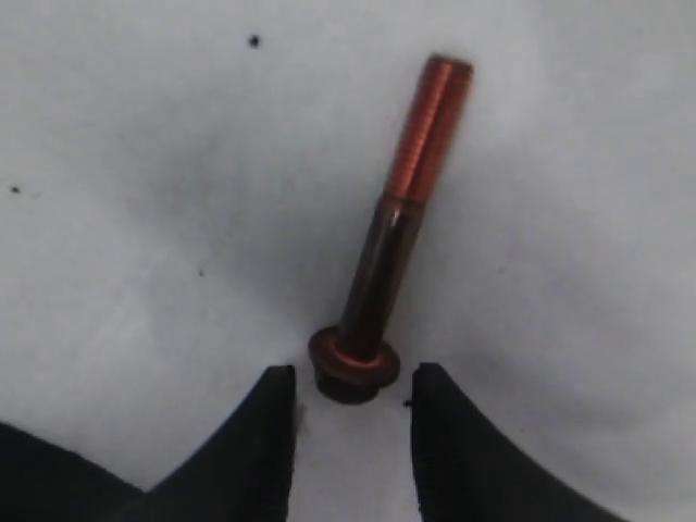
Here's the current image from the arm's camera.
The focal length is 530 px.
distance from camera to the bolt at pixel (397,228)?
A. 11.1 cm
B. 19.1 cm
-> A
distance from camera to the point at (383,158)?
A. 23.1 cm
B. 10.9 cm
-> B
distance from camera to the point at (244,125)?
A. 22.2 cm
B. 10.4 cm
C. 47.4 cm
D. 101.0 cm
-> B
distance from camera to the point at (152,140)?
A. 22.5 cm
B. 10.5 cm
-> B
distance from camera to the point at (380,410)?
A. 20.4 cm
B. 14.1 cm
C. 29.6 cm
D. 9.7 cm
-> B
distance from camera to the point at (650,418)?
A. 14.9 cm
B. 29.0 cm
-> A
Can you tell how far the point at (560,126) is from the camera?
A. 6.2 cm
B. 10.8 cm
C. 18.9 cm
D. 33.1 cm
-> B
